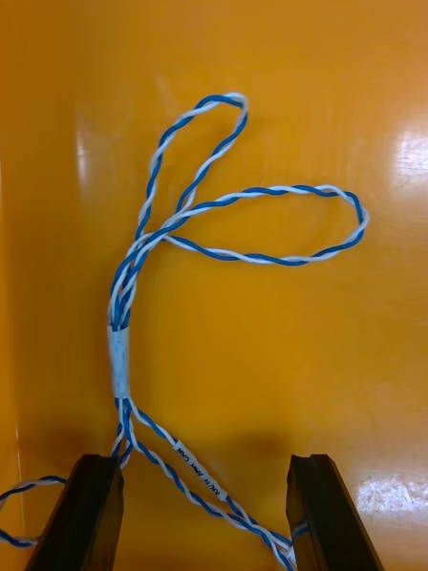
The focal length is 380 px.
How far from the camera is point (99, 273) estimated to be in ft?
0.35

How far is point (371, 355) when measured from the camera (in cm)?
11.2

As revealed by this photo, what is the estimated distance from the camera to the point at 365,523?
0.402 feet

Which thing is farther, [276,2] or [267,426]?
[267,426]

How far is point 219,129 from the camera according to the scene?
0.328 feet

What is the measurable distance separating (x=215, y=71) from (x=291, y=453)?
11.3 cm

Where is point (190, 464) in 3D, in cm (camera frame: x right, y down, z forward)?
(-0.7, 5.6, 11.7)

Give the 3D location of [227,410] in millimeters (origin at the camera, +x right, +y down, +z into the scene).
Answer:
(4, 38, 114)

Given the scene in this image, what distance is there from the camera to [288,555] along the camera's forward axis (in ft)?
0.39

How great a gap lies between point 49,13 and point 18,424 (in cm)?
11.5

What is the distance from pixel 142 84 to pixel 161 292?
0.183ft

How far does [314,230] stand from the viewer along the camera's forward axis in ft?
0.35

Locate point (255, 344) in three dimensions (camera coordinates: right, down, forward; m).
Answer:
(0.012, 0.017, 0.111)

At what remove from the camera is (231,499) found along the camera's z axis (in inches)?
4.69

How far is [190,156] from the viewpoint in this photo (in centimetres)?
10.1

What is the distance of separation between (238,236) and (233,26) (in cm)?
5.4

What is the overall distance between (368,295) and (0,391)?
0.11 m

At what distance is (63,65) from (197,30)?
0.04 metres

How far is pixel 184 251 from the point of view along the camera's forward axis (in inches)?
4.16
